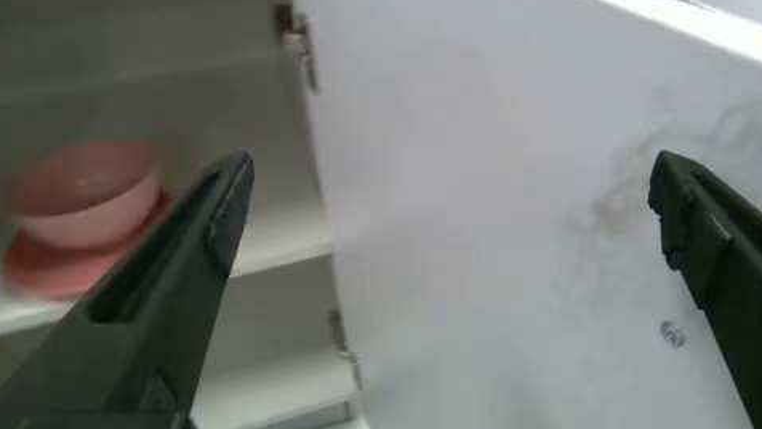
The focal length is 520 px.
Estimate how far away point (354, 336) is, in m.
0.601
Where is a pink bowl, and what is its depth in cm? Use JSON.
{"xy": [95, 170], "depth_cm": 58.4}
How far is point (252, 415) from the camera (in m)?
0.704
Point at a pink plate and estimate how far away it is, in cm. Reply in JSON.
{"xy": [48, 272], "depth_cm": 51.0}
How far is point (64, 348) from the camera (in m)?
0.070
